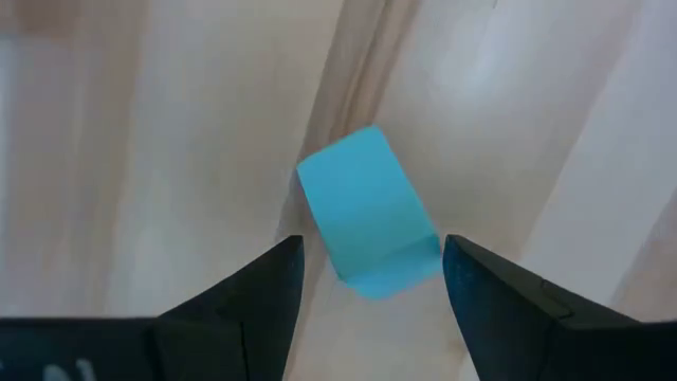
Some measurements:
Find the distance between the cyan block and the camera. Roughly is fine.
I'd say 10 centimetres.
